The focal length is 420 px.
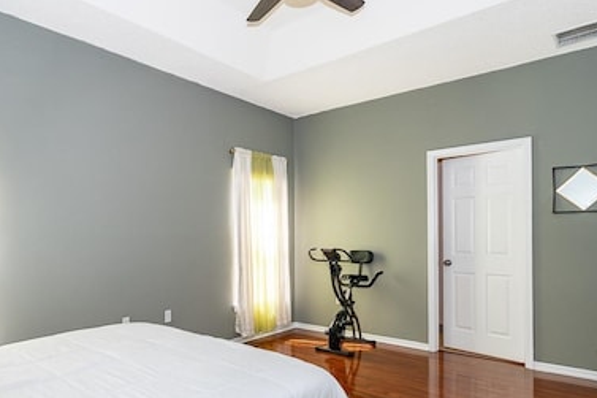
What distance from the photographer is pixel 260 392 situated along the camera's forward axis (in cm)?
155

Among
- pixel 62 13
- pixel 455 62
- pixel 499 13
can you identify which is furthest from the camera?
pixel 455 62

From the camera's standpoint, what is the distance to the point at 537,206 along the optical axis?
4397 millimetres

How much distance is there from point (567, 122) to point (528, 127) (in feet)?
0.95

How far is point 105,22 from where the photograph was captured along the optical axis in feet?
10.1

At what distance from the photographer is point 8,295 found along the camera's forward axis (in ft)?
8.70

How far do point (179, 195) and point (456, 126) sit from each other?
298 cm

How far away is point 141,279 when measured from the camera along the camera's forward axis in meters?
3.66

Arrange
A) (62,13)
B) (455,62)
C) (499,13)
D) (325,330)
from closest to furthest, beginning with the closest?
(62,13) → (499,13) → (455,62) → (325,330)

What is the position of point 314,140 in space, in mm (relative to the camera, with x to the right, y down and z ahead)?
(141, -747, 5719)

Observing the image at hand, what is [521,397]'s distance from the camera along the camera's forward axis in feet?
11.5

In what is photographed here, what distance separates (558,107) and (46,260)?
4.67 metres

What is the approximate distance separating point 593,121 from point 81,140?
4413 millimetres

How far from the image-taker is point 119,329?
7.81 ft

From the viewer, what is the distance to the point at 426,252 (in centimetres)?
482

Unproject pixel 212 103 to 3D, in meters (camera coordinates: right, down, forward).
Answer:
(-0.99, -1.04, 4.62)

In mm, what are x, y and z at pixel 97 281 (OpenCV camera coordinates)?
(-1734, 708, 3273)

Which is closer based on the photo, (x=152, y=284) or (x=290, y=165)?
(x=152, y=284)

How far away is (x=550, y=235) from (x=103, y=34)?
4313 millimetres

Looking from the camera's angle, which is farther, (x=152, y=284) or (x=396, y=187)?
(x=396, y=187)

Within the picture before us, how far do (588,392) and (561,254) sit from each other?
3.86ft

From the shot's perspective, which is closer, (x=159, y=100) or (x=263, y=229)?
(x=159, y=100)

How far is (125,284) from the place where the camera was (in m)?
3.51
